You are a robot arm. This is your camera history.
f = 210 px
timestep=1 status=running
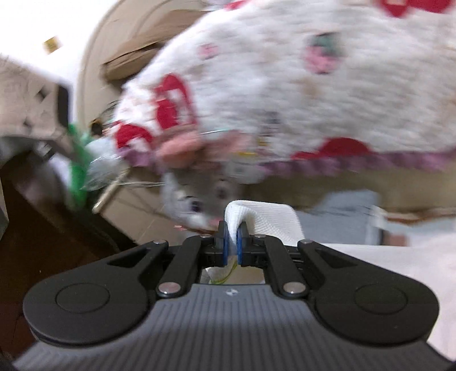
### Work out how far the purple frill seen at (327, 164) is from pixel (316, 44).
Between the purple frill seen at (327, 164) and pixel (316, 44), the distance is 254 mm.

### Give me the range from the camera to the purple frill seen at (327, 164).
From where the picture was taken, the purple frill seen at (327, 164) is about 434 mm away.

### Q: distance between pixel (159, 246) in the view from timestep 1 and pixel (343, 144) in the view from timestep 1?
The distance from pixel (159, 246) in the view from timestep 1 to pixel (343, 144) in the view from timestep 1 is 399 mm.

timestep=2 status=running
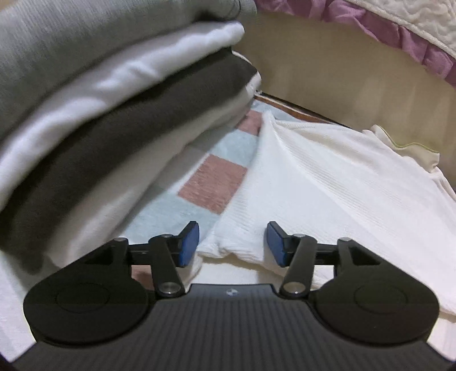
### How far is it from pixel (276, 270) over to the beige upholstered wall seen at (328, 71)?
Straight-line distance, pixel (276, 270) to the beige upholstered wall seen at (328, 71): 314 mm.

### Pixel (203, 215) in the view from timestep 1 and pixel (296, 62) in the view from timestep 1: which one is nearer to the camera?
Comparing pixel (203, 215) in the view from timestep 1 and pixel (296, 62) in the view from timestep 1, the smaller distance from the camera belongs to pixel (296, 62) in the view from timestep 1.

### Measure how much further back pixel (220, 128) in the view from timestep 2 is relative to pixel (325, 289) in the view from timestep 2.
From the viewpoint, pixel (220, 128) in the view from timestep 2 is farther than pixel (325, 289) in the view from timestep 2 by approximately 200 mm.

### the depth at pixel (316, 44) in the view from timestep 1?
The image puts pixel (316, 44) in the view from timestep 1 at a depth of 287 mm.

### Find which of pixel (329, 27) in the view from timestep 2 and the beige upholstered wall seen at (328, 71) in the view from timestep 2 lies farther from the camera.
Ranking pixel (329, 27) in the view from timestep 2 and the beige upholstered wall seen at (328, 71) in the view from timestep 2 by depth, the farther comes out as the beige upholstered wall seen at (328, 71) in the view from timestep 2.

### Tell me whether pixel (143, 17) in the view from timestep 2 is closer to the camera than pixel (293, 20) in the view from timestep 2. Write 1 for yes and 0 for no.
1

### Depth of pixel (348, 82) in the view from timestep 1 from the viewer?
The camera is separated from pixel (348, 82) in the view from timestep 1 by 293 mm.

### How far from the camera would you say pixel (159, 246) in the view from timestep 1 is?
From the lens, pixel (159, 246) in the view from timestep 1 is about 91 mm away.

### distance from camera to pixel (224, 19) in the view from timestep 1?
The depth of pixel (224, 19) in the view from timestep 1 is 348 mm.

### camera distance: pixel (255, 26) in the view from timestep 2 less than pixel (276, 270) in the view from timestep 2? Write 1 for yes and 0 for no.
0

